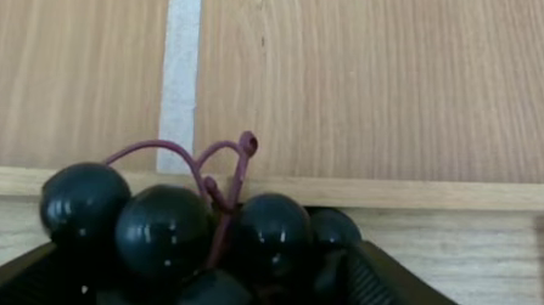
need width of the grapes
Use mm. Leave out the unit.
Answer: 21
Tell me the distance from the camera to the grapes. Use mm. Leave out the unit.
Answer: 99
